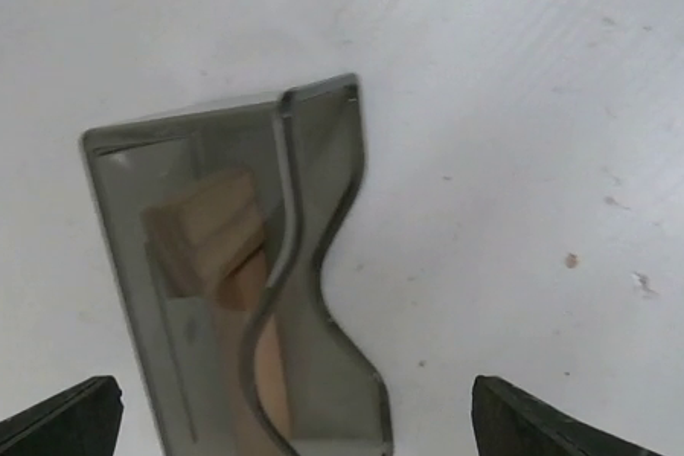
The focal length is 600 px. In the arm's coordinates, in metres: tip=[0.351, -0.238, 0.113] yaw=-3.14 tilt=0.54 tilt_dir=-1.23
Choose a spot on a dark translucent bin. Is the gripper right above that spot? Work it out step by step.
Dark translucent bin: at (319, 249)
Where the gripper would land: (345, 270)
Gap right in the picture ~ -0.010 m
Gap up in the picture ~ 0.008 m
Picture right, in the arm's axes = (cos(yaw), sin(yaw)) = (cos(-3.14), sin(-3.14)) = (-1.000, -0.002)
Picture up, in the arm's axes = (-sin(yaw), cos(yaw)) = (0.002, -1.000)
Move = gap right * picture right + gap up * picture up = -0.010 * (-1.000, -0.002) + 0.008 * (0.002, -1.000) = (0.010, -0.008) m
Target = tip + move = (0.351, -0.238) + (0.010, -0.008) = (0.361, -0.246) m
Distance to move = sqrt(0.010**2 + (-0.008)**2) = 0.013 m
Lined up (within 0.02 m)? 0.013 < 0.02, so yes
